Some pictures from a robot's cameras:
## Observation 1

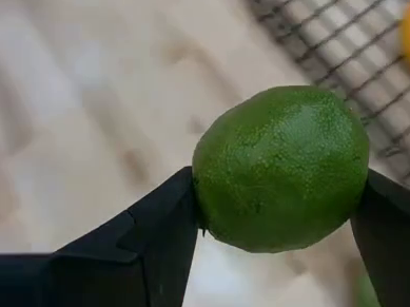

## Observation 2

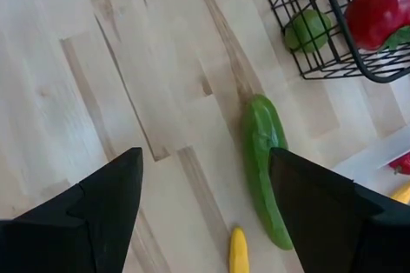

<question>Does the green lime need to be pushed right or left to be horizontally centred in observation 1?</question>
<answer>left</answer>
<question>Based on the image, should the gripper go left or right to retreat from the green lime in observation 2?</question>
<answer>left</answer>
